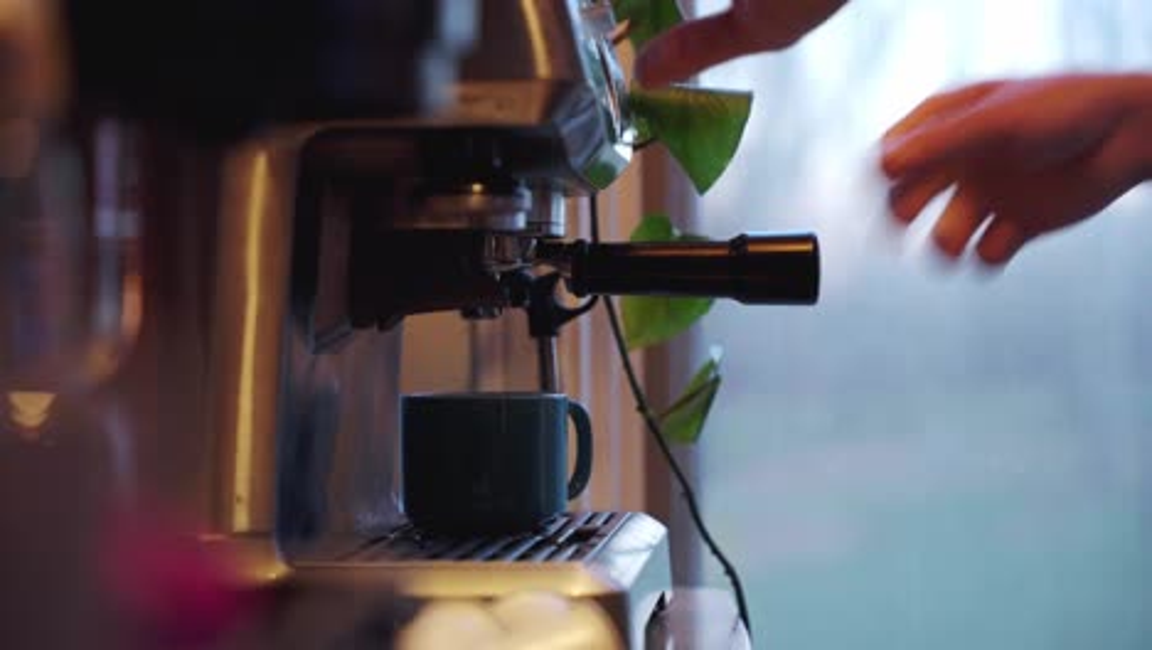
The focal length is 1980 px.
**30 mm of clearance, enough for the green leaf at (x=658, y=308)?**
No.

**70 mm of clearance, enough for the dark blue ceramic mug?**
No.

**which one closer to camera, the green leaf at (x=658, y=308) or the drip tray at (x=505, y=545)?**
The drip tray.

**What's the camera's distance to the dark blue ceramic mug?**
1000 mm.

